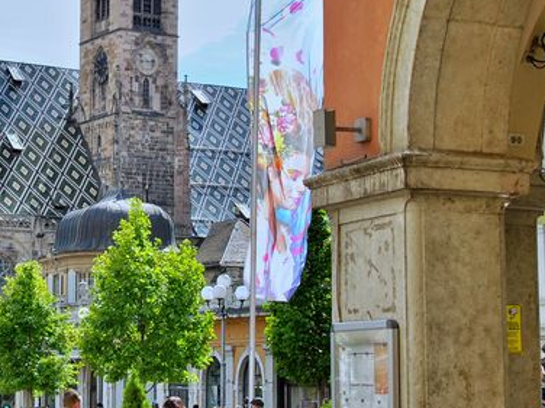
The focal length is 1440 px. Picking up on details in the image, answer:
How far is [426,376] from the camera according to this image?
7647 millimetres

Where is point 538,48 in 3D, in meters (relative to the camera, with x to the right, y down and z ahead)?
(1.62, -0.96, 9.00)

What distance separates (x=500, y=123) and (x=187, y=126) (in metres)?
69.4

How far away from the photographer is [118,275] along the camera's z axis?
43.9 m

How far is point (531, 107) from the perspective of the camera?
29.5ft

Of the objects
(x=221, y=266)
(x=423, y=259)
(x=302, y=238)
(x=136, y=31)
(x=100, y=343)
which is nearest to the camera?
(x=423, y=259)

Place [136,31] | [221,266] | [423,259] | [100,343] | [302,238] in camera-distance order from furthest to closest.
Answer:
[136,31] > [221,266] > [100,343] > [302,238] > [423,259]

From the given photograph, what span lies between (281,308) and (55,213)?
3744 cm

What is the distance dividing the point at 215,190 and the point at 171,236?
13529 mm

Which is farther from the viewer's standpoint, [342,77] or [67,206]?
[67,206]

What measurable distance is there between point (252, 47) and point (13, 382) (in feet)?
109

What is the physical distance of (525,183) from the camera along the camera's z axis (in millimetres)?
8088

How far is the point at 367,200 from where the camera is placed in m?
8.10

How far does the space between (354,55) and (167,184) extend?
221 ft

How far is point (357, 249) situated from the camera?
26.9 ft

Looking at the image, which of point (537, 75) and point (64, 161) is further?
point (64, 161)

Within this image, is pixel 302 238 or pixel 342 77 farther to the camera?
pixel 302 238

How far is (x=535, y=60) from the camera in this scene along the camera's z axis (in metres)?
8.98

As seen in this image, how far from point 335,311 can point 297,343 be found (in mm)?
31898

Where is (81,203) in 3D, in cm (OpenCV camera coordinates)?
(-1013, -2, 7644)

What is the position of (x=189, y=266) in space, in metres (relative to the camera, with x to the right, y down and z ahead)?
(-2.58, 1.95, 44.83)

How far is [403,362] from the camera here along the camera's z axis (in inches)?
303

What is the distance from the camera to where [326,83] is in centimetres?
879
